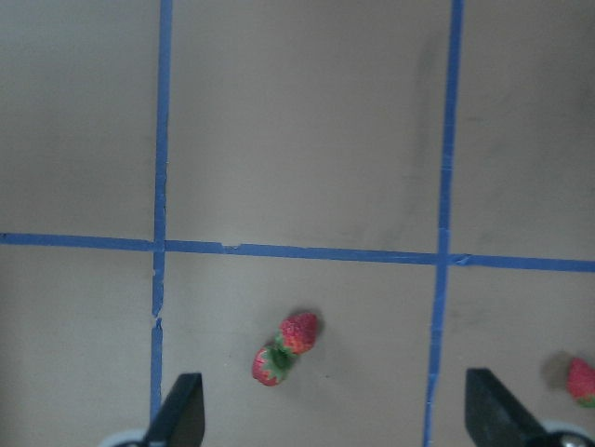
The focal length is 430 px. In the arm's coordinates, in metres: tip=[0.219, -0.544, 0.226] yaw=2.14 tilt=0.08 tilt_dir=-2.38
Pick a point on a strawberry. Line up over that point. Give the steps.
Strawberry: pixel (581, 374)
Spot straight below the gripper: (320, 287)
Gap right in the image ≈ 0.215 m
Gap up in the image ≈ -0.074 m
Image right, in the arm's axes = (cos(yaw), sin(yaw)) = (cos(2.14), sin(2.14)) = (-0.539, 0.842)
Image up, in the arm's axes = (-sin(yaw), cos(yaw)) = (-0.842, -0.539)
Move = gap right · image right + gap up · image up = 0.215 · (-0.539, 0.842) + (-0.074) · (-0.842, -0.539) = (-0.054, 0.221) m
Goal = tip + move = (0.219, -0.544) + (-0.054, 0.221) = (0.165, -0.323) m
Length of the move = √((-0.054)² + 0.221²) = 0.228 m
Lined up already (within 0.02 m)? 0.228 ≥ 0.02, so no
